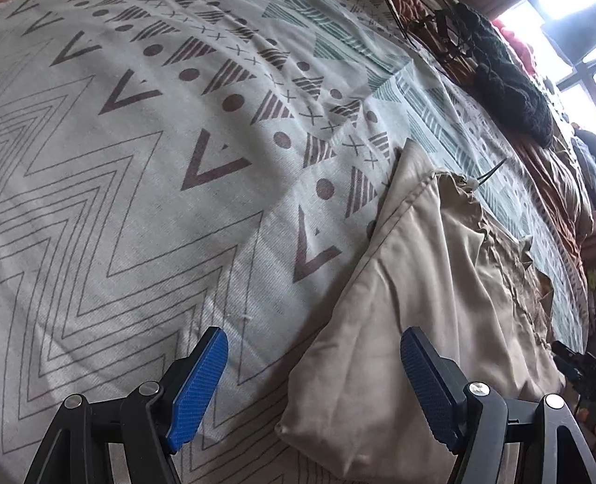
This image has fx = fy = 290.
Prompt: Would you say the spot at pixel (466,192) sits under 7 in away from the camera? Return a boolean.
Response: false

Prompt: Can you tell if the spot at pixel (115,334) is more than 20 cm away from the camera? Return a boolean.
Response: false

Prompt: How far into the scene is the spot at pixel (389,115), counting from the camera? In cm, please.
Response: Roughly 29.2 cm from the viewpoint.

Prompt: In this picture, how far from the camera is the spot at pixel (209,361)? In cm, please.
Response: I'd say 9.3 cm.

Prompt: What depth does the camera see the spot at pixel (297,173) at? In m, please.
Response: Its depth is about 0.181 m.

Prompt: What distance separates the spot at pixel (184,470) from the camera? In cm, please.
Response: Somewhere near 9.4 cm.

